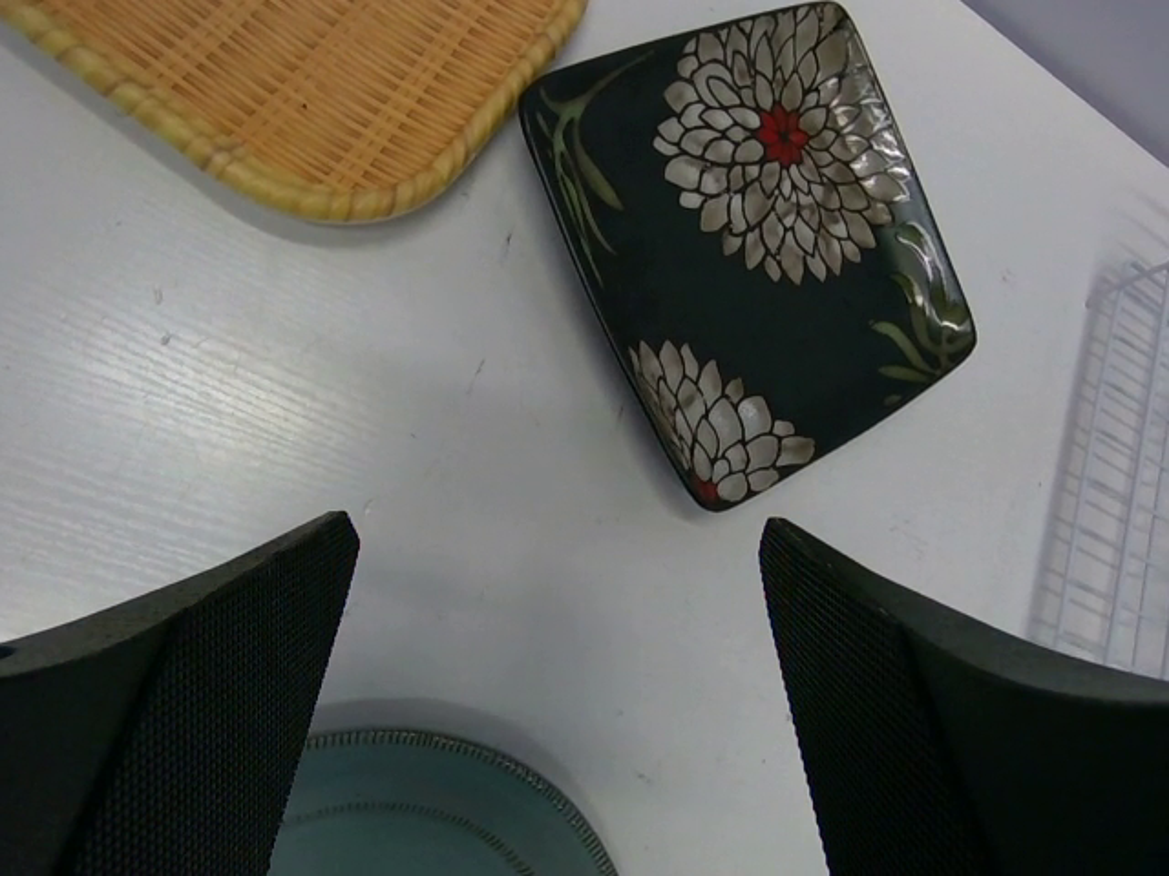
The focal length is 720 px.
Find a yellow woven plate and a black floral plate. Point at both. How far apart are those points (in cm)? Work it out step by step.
Yellow woven plate: pixel (338, 110), depth ≈ 26.0 cm
Black floral plate: pixel (740, 205), depth ≈ 33.1 cm
Difference across the image ≈ 16.3 cm
Depth difference = 33.1 - 26.0 = 7.1 cm
Straight-line distance = sqrt(difference across the image^2 + depth difference^2) = sqrt(16.3^2 + 7.1^2) = 17.8 cm
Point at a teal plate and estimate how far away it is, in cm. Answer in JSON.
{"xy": [384, 802], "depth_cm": 25.1}
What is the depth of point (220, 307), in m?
0.253
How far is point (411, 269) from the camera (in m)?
0.280
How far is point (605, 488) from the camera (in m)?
0.304
